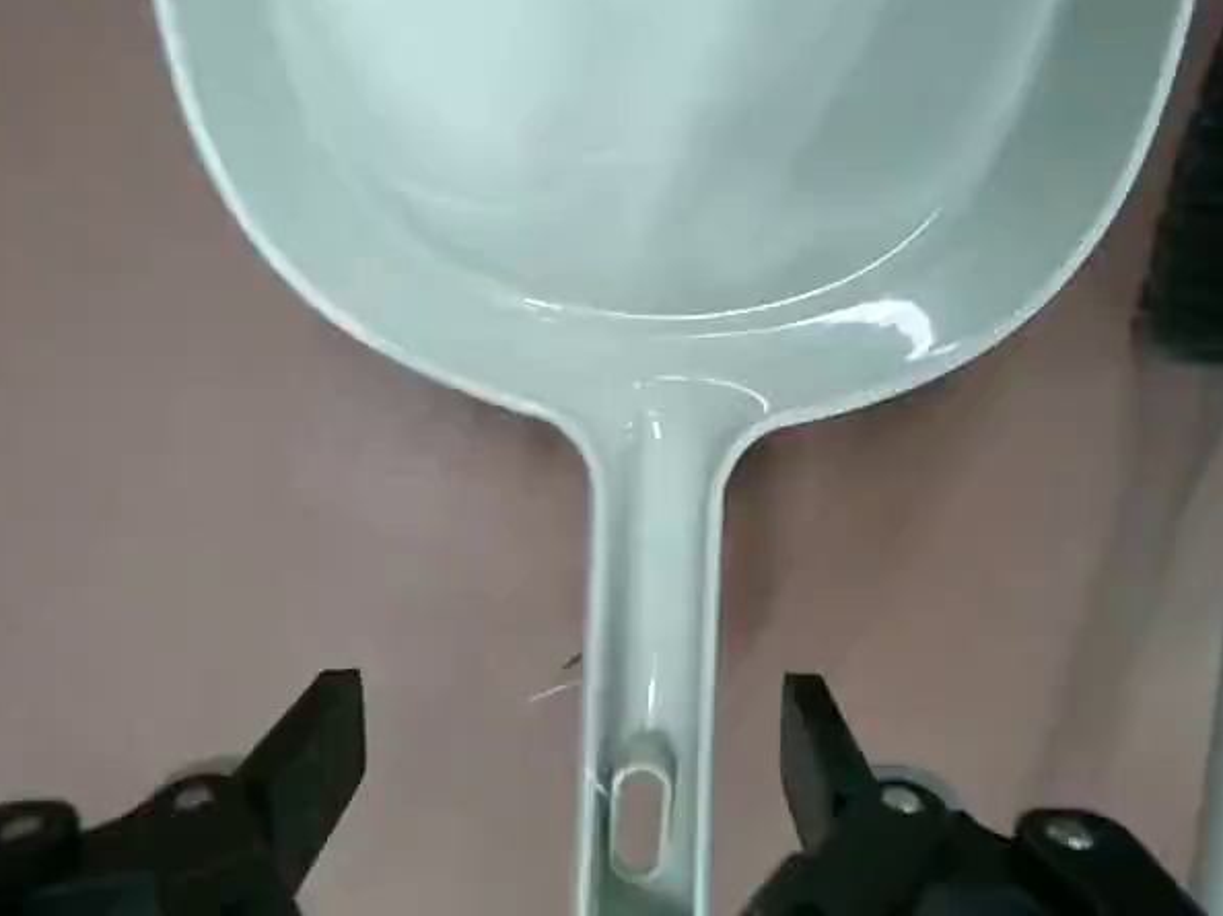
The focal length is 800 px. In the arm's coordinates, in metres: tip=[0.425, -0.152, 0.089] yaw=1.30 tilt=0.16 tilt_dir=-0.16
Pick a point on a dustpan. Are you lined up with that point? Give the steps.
Dustpan: at (657, 237)
Going straight down, the gripper lands at: (579, 660)
Error right in the picture ≈ 0.019 m
Error up in the picture ≈ 0.082 m
Picture right, in the arm's axes = (cos(yaw), sin(yaw)) = (cos(1.30), sin(1.30)) = (0.267, 0.964)
Picture up, in the arm's axes = (-sin(yaw), cos(yaw)) = (-0.964, 0.267)
Move = error right × picture right + error up × picture up = 0.019 × (0.267, 0.964) + 0.082 × (-0.964, 0.267) = (-0.074, 0.040) m
Goal = tip + move = (0.425, -0.152) + (-0.074, 0.040) = (0.351, -0.112) m
Length of the move = √((-0.074)² + 0.040²) = 0.084 m
Lined up (within 0.02 m)? 0.084 ≥ 0.02, so no
